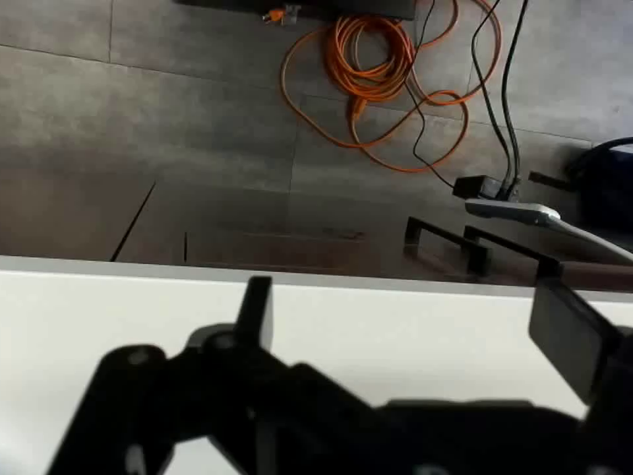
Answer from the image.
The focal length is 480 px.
what depth is the spot at pixel column 443, row 102 at
A rough figure will do.

4 feet

Looking at this photo, what's the depth of the spot at pixel column 258, row 67? A rough figure will do.

4 feet

Depth estimate for the spot at pixel column 62, row 63, please. A rough figure will do.

4 feet

From this vantage point, how far off is the spot at pixel column 238, row 140? A rough figure will do.

4 feet

